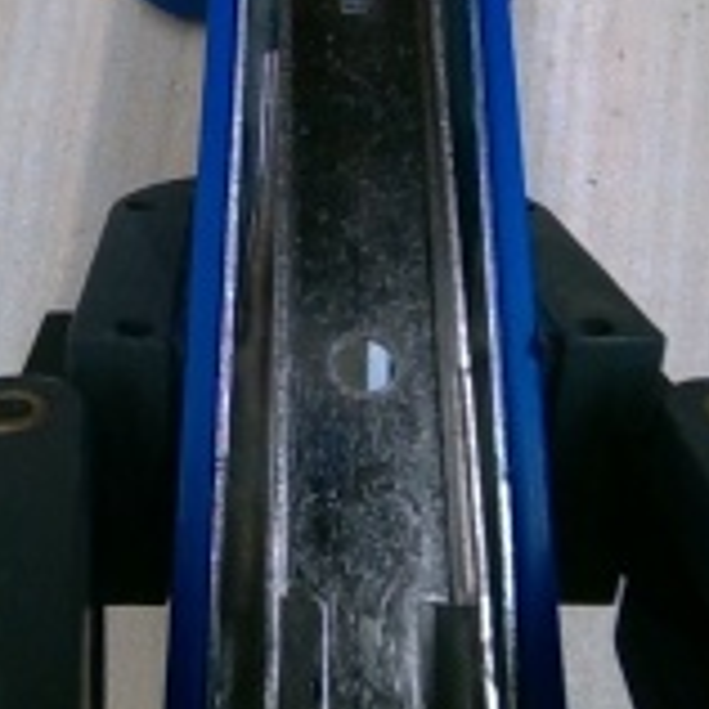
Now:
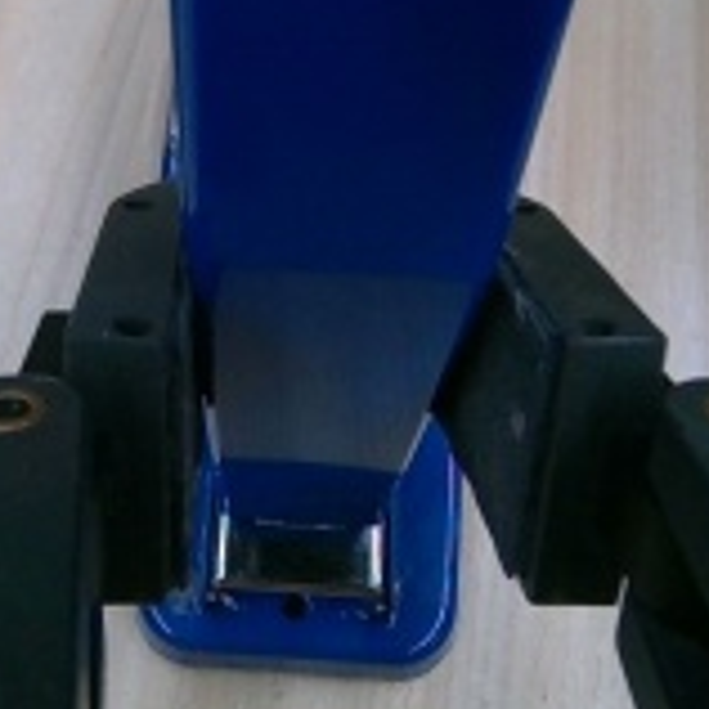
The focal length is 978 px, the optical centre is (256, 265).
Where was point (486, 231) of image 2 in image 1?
on the gripper
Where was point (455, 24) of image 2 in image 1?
moved
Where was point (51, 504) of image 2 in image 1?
on the gripper
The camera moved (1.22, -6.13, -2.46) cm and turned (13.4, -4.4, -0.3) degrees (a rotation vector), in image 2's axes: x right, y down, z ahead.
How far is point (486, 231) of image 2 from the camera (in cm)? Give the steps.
Match in image 1: it moves with the camera, so can't triangulate
Estimated depth: about 7.8 cm
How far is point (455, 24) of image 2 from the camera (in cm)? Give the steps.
Match in image 1: it moved, so can't triangulate
Estimated depth: about 6.4 cm
